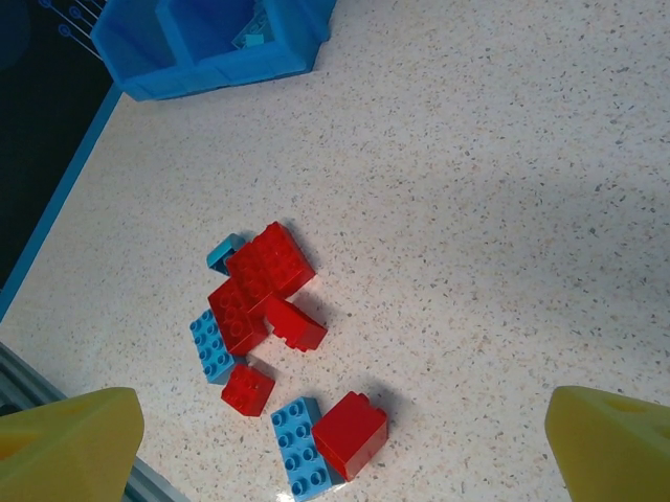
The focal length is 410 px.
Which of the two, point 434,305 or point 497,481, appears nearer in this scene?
point 497,481

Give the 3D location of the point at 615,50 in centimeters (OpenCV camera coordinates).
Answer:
(20.8, -15.3, 30.3)

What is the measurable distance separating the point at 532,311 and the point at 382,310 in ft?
0.348

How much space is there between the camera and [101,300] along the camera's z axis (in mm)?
502

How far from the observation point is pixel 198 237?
0.455 m

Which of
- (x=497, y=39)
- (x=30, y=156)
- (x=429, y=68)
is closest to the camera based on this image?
(x=497, y=39)

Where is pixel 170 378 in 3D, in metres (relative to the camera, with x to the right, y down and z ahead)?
(-0.163, 0.121, 0.400)

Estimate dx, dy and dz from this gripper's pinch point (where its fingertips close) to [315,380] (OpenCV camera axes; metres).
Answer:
(-0.018, 0.064, 0.231)

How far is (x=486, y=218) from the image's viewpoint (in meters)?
0.305

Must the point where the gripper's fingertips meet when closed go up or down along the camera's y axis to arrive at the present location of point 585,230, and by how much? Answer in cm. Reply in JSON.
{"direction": "up", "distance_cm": 5.1}

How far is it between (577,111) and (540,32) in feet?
0.290

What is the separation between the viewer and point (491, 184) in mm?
312

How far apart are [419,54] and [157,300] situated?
374 mm

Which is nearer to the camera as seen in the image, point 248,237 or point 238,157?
point 248,237

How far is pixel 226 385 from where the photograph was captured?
0.339 metres

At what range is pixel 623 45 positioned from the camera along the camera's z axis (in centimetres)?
30.1

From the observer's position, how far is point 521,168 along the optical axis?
0.305m

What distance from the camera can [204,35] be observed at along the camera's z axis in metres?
0.488

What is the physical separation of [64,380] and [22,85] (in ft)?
1.558

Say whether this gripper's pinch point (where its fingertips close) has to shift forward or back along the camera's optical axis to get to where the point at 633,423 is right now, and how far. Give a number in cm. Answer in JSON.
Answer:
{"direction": "back", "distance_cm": 2.2}

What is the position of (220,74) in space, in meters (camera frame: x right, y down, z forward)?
(-0.137, -0.214, 0.482)

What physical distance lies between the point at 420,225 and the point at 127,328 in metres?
0.346

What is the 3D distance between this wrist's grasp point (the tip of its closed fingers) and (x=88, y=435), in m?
0.051

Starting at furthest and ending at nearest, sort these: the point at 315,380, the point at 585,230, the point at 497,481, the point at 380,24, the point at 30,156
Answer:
the point at 30,156 > the point at 380,24 > the point at 315,380 > the point at 585,230 > the point at 497,481

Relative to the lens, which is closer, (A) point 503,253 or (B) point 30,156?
(A) point 503,253

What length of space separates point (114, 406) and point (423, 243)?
0.267m

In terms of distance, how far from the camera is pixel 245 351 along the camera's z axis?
35.6cm
